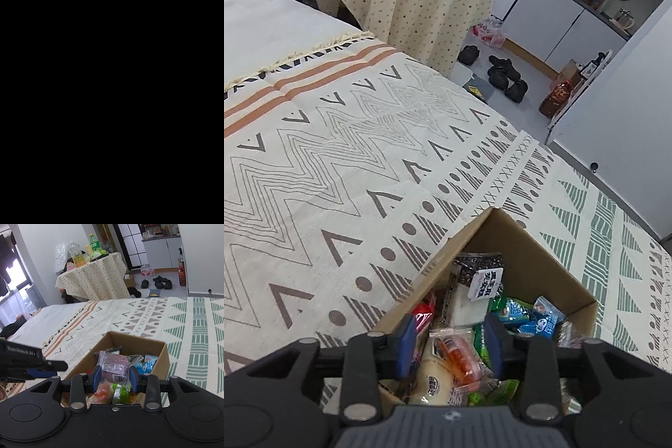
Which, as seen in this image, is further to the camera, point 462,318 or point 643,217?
point 643,217

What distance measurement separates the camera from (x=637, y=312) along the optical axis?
462 mm

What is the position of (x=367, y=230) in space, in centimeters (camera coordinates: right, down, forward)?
(-8.8, 0.7, 33.5)

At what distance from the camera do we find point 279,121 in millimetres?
376

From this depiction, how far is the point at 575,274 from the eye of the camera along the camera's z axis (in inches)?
17.77

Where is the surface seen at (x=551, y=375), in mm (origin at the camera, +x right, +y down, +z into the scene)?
(27, 40, 71)

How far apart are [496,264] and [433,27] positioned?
2.280 ft

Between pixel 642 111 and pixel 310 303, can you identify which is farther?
pixel 642 111

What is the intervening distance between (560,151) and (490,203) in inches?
49.36

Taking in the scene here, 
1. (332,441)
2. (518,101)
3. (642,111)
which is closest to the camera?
(332,441)

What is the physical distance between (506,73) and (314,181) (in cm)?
173.6

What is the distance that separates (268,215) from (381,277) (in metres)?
0.141

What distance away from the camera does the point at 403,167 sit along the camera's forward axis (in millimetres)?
417

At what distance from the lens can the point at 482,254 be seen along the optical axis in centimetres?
27.9

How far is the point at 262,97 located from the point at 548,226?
1.629 ft

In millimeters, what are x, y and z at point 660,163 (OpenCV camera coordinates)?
(1095, -335, 1314)

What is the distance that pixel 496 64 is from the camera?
189.8cm

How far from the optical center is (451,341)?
0.244m

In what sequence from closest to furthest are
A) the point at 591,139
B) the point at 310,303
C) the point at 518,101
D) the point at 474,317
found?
1. the point at 310,303
2. the point at 474,317
3. the point at 591,139
4. the point at 518,101

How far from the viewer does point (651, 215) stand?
150.5 centimetres

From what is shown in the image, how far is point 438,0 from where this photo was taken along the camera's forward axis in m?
0.639

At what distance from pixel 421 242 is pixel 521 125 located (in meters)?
1.419

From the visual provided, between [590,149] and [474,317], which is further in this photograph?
[590,149]
